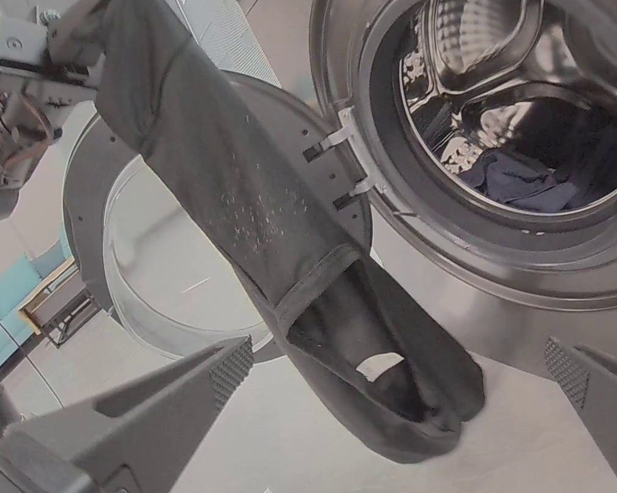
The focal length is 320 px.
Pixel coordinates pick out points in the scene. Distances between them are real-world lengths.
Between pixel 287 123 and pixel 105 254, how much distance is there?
12.65 inches

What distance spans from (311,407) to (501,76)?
0.795m

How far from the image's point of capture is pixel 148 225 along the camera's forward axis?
1.418 ft

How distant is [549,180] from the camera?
35.9 cm

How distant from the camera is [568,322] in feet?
1.004

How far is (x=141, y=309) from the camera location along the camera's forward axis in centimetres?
47.1

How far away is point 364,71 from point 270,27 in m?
0.168

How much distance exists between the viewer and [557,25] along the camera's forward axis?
0.283 meters

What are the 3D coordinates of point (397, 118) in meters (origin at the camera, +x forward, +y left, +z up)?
(0.377, -0.112, 0.165)

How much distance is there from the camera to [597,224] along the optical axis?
0.226 metres

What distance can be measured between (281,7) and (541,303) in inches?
19.17

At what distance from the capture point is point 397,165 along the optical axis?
0.380 meters

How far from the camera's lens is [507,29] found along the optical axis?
35.1 cm

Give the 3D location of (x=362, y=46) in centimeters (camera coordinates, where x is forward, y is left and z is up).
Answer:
(27.4, -4.6, 19.9)

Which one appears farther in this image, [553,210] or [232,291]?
[232,291]

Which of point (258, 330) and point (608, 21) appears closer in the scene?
point (608, 21)

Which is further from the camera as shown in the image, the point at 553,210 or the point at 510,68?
the point at 510,68

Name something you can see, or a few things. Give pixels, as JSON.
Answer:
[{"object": "recessed round screw", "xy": [120, 492]}]
